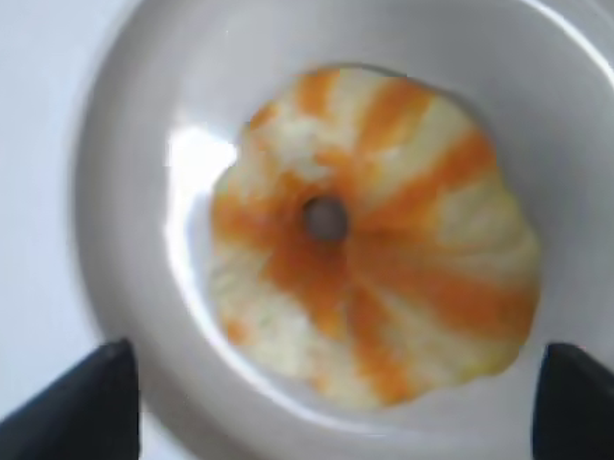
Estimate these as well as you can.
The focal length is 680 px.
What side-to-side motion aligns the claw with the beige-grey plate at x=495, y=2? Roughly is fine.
53mm right.
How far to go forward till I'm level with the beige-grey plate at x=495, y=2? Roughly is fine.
131mm.
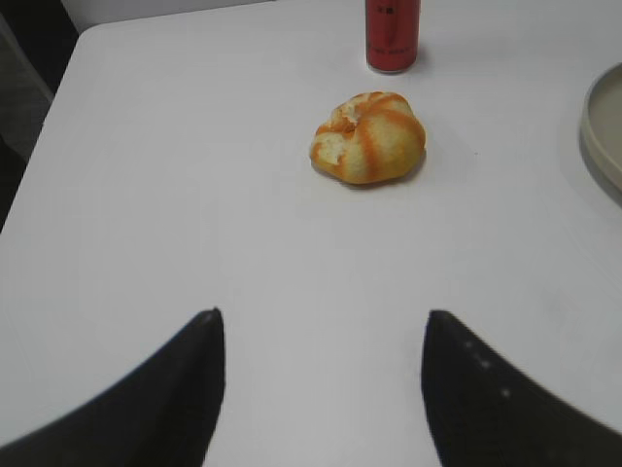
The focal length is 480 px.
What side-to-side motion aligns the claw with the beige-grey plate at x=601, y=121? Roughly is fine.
245mm right.
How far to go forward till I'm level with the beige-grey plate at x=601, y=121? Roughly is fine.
321mm.
